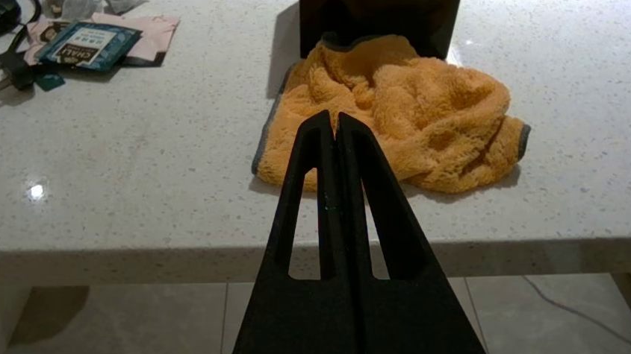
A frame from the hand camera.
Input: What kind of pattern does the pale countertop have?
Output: small speckles
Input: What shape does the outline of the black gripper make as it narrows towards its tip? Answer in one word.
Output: triangle
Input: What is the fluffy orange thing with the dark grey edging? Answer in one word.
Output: cloth
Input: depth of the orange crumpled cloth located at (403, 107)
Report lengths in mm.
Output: About 352 mm
